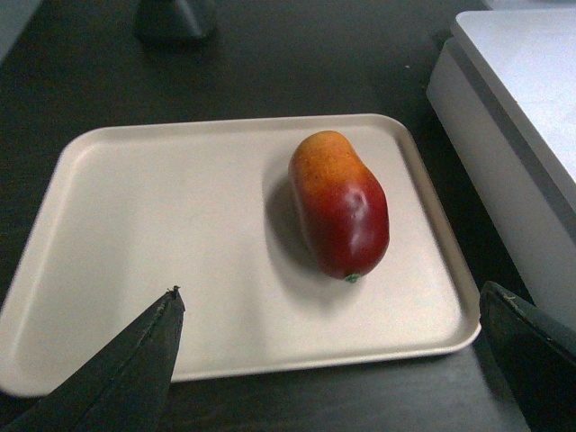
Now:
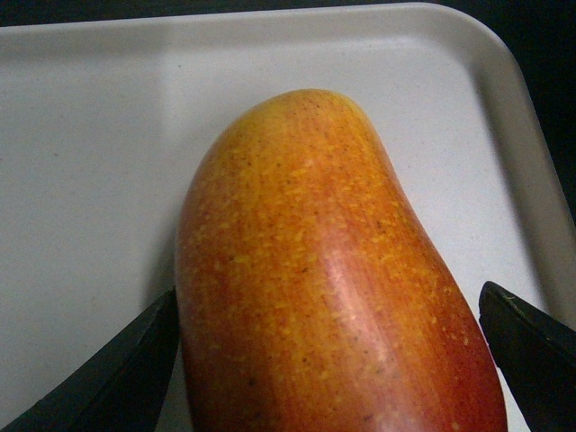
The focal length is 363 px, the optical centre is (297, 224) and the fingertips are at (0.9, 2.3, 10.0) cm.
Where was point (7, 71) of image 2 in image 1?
[211, 135]
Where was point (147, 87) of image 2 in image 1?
[261, 142]
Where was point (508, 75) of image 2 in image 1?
[408, 139]
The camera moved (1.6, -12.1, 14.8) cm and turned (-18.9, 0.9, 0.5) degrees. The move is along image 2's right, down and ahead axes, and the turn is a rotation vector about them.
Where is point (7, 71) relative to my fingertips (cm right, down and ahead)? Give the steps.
In image 1: (211, 135)
Lens distortion: small
With the camera's turn undone = (211, 135) rotated by (18.9, -0.9, -0.5) degrees = (190, -9)
Disparity in x = 190 - 7 = 183 px
Pixels from centre = 190 - 297 = -107 px
Depth = (focal length * move right - pixels from centre * move ahead) / disparity = (363 * 1.6 - (-107) * 14.8) / 183 = (580.8 - (-1583.6)) / 183 = 2164.4 / 183 = 11.8 cm
Right of the camera = (x - centre x) * depth / focal length = (7 - 297) * 11.8 / 363 = -9.4 cm
Down from the camera = (y - centre y) * depth / focal length = (71 - 224) * 11.8 / 363 = -5.0 cm
Offset = (right, down, depth) - fingertips = (-9.4, -5.0, 11.8) - (0.9, 2.3, 10.0) = (-10.3, -7.3, 1.8) cm
Between the fingers? no
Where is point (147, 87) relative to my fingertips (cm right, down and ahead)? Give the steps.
In image 1: (261, 142)
Lens distortion: small
With the camera's turn undone = (261, 142) rotated by (18.9, -0.9, -0.5) degrees = (248, 1)
Disparity in x = 248 - 147 = 101 px
Pixels from centre = 248 - 297 = -49 px
Depth = (focal length * move right - pixels from centre * move ahead) / disparity = (363 * 1.6 - (-49) * 14.8) / 101 = (580.8 - (-725.2)) / 101 = 1306 / 101 = 12.9 cm
Right of the camera = (x - centre x) * depth / focal length = (147 - 297) * 12.9 / 363 = -5.3 cm
Down from the camera = (y - centre y) * depth / focal length = (87 - 224) * 12.9 / 363 = -4.9 cm
Offset = (right, down, depth) - fingertips = (-5.3, -4.9, 12.9) - (0.9, 2.3, 10.0) = (-6.2, -7.2, 2.9) cm
Between the fingers? no
